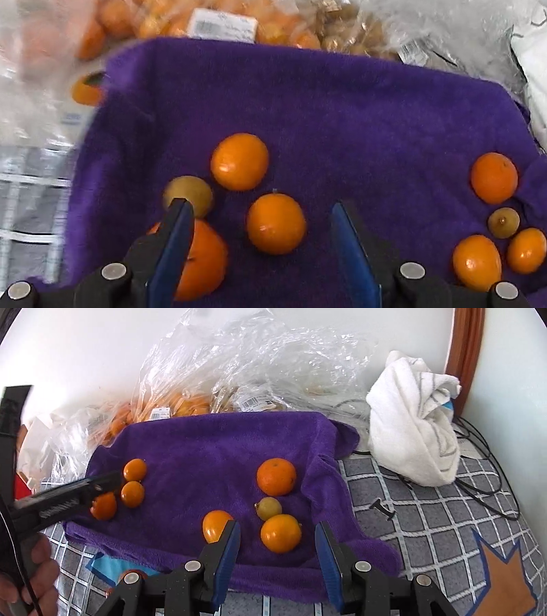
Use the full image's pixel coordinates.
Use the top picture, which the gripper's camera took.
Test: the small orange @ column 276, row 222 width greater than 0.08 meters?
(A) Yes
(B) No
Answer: (B)
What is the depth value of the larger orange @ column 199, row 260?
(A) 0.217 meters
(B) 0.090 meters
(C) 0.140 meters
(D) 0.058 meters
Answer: (C)
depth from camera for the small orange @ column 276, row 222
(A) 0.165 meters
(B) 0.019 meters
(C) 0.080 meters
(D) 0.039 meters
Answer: (A)
